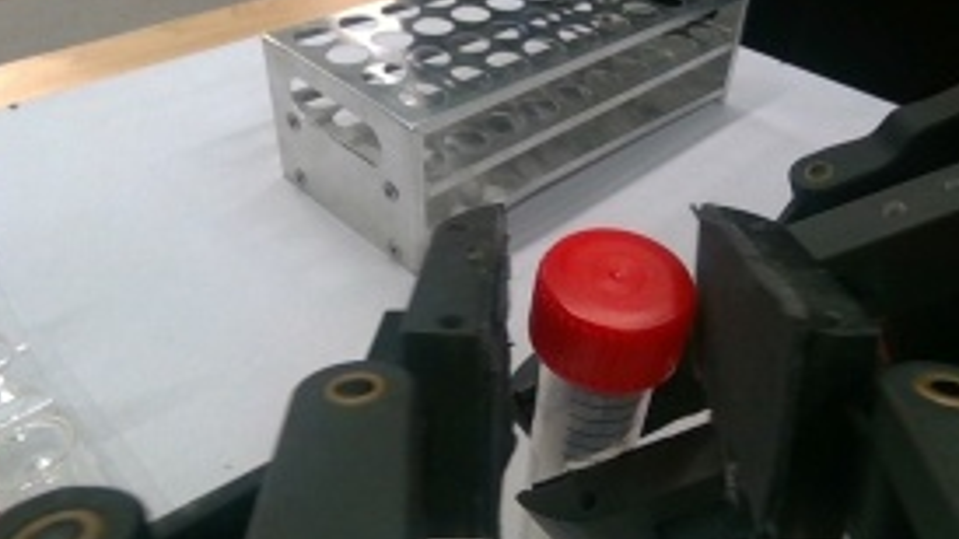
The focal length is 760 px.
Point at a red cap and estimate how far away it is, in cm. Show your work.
Location: (614, 288)
Edge pixels: (537, 296), (691, 327)
Size in pixels = sqrt((691 - 537)^2 + (327 - 296)^2) = 157 px
True size ≈ 2.0 cm
Distance from the camera = focal length * true size / size in pixels = 760 * 2.0 / 157 = 9.7 cm
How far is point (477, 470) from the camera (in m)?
0.079
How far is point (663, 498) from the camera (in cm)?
10.8
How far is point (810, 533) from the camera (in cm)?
7.9
